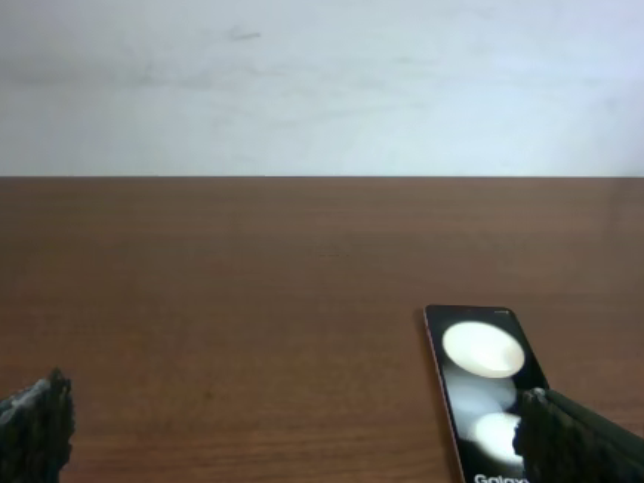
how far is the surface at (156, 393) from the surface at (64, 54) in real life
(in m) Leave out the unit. 0.421
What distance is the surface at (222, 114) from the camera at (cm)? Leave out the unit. 57.5
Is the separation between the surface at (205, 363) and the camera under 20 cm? Nope
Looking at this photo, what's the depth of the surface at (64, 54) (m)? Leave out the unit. 0.529
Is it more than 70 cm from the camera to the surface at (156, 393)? Nope
